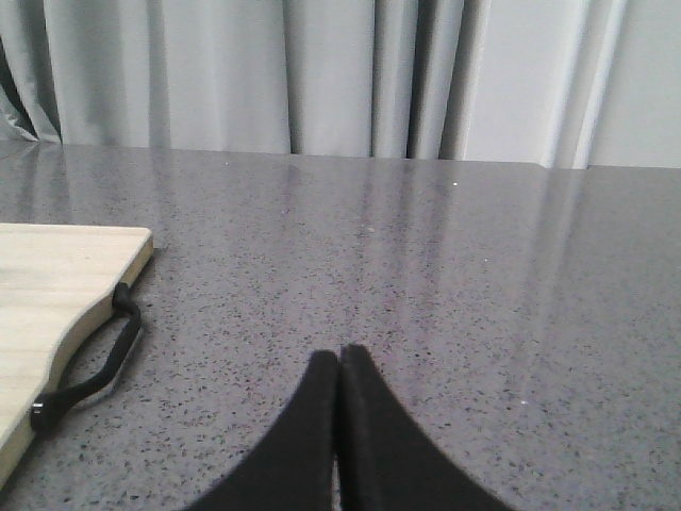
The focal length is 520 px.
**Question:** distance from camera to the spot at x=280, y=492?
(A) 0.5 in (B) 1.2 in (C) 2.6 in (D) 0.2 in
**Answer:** (C)

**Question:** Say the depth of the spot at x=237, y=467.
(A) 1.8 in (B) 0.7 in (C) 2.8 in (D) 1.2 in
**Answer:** (C)

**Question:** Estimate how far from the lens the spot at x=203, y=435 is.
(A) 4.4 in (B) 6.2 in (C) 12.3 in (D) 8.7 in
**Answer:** (D)

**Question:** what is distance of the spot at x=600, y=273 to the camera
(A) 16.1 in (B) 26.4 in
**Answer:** (A)

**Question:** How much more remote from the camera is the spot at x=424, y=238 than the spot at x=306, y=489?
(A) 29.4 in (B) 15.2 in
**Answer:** (B)

